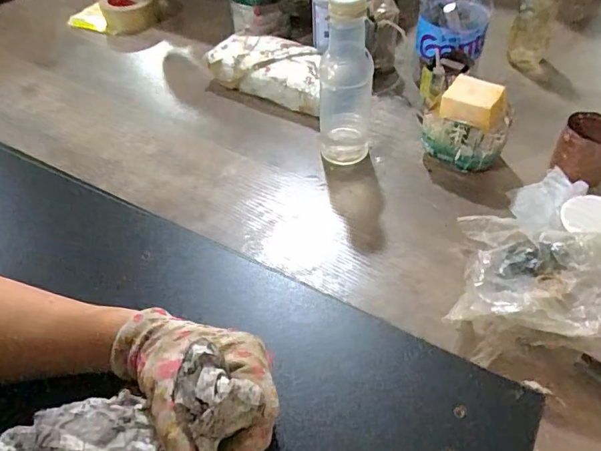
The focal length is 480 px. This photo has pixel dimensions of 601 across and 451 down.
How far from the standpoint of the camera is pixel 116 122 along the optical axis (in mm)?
756

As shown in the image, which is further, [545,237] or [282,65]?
[282,65]

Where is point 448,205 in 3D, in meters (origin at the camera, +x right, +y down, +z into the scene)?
(0.181, -0.024, 0.584)

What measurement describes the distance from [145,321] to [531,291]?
329 mm

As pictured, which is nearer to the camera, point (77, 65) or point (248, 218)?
point (248, 218)

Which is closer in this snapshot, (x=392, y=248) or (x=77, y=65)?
(x=392, y=248)

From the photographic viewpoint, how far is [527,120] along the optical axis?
0.719 meters

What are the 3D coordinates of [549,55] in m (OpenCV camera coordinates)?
(0.409, -0.280, 0.785)

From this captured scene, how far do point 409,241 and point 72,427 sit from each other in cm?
38.9

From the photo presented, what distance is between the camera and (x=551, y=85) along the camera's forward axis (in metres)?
0.693

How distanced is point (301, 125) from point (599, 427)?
513 mm

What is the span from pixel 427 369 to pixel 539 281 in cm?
16.3

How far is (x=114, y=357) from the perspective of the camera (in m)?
0.321

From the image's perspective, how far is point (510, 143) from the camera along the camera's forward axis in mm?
737

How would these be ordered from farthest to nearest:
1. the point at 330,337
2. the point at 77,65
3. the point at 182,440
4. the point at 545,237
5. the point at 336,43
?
the point at 77,65 → the point at 336,43 → the point at 545,237 → the point at 330,337 → the point at 182,440

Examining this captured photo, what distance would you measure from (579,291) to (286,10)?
70.4 cm

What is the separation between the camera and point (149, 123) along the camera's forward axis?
0.741 metres

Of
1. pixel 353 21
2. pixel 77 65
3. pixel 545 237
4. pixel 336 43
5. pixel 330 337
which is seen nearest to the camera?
pixel 330 337

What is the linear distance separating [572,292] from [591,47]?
64.8 cm

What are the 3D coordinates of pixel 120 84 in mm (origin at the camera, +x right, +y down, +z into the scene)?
(-312, -245, 829)

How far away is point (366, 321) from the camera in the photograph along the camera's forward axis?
0.380 meters

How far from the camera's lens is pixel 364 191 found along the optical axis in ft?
1.973

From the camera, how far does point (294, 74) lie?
0.717 metres
